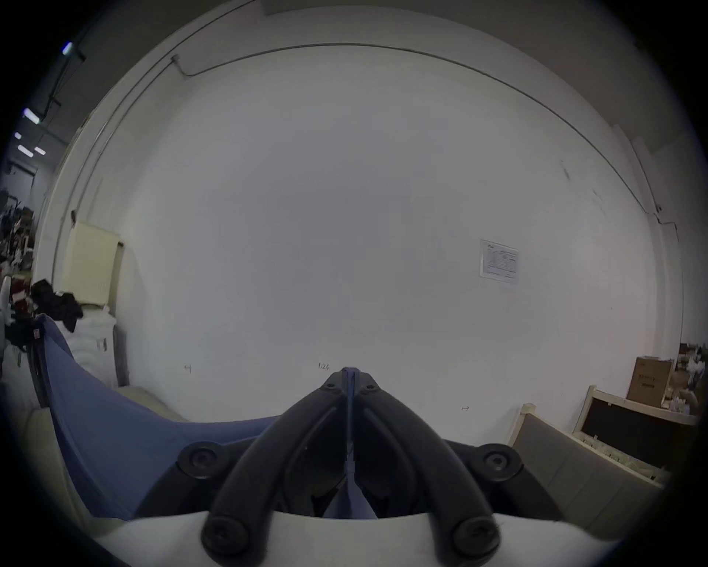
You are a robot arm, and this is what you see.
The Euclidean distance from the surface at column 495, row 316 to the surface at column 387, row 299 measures 46.6 centimeters.
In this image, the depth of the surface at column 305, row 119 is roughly 81.8 centimeters.
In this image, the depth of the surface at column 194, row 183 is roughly 80.3 centimeters.
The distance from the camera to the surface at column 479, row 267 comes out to 74.3 centimeters.
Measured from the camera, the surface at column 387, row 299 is 73.7 centimeters away.
